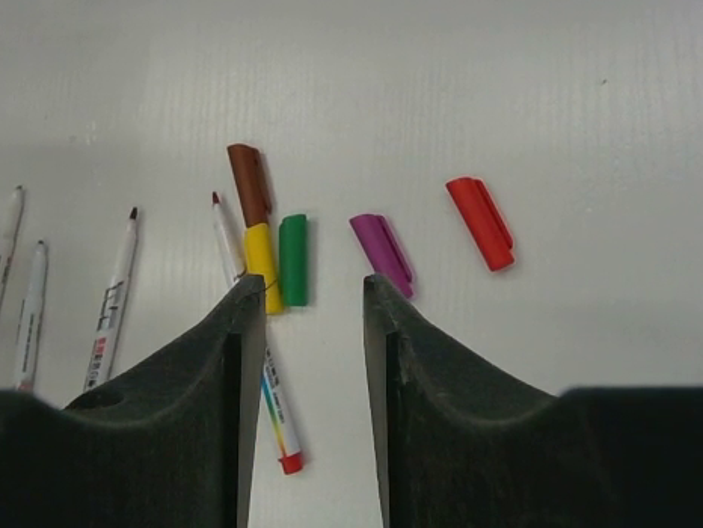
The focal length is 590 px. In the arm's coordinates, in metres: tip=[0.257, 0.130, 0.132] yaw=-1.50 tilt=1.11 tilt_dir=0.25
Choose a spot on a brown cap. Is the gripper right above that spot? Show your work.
Brown cap: pixel (245, 159)
Going straight down, the gripper lands at: (407, 306)
Error right in the picture ≈ -0.073 m
Error up in the picture ≈ 0.071 m
Picture right, in the arm's axes = (cos(yaw), sin(yaw)) = (cos(-1.50), sin(-1.50)) = (0.071, -0.997)
Picture up, in the arm's axes = (-sin(yaw), cos(yaw)) = (0.997, 0.071)
Move = error right × picture right + error up × picture up = -0.073 × (0.071, -0.997) + 0.071 × (0.997, 0.071) = (0.066, 0.078) m
Goal = tip + move = (0.257, 0.130) + (0.066, 0.078) = (0.323, 0.208) m
Distance to move = √(0.066² + 0.078²) = 0.102 m
Lined up (within 0.02 m)? 0.102 ≥ 0.02, so no
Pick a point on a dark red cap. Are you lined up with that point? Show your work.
Dark red cap: pixel (469, 193)
Going straight down, the gripper lands at: (407, 306)
Error right in the picture ≈ 0.029 m
Error up in the picture ≈ 0.046 m
Picture right, in the arm's axes = (cos(yaw), sin(yaw)) = (cos(-1.50), sin(-1.50)) = (0.071, -0.997)
Picture up, in the arm's axes = (-sin(yaw), cos(yaw)) = (0.997, 0.071)
Move = error right × picture right + error up × picture up = 0.029 × (0.071, -0.997) + 0.046 × (0.997, 0.071) = (0.048, -0.026) m
Goal = tip + move = (0.257, 0.130) + (0.048, -0.026) = (0.305, 0.104) m
Distance to move = √(0.048² + (-0.026)²) = 0.055 m
Lined up (within 0.02 m)? 0.055 ≥ 0.02, so no
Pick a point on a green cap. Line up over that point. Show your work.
Green cap: pixel (293, 237)
Going straight down, the gripper lands at: (407, 306)
Error right in the picture ≈ -0.050 m
Error up in the picture ≈ 0.033 m
Picture right, in the arm's axes = (cos(yaw), sin(yaw)) = (cos(-1.50), sin(-1.50)) = (0.071, -0.997)
Picture up, in the arm's axes = (-sin(yaw), cos(yaw)) = (0.997, 0.071)
Move = error right × picture right + error up × picture up = -0.050 × (0.071, -0.997) + 0.033 × (0.997, 0.071) = (0.029, 0.052) m
Goal = tip + move = (0.257, 0.130) + (0.029, 0.052) = (0.286, 0.182) m
Distance to move = √(0.029² + 0.052²) = 0.060 m
Already lined up (within 0.02 m)? 0.060 ≥ 0.02, so no
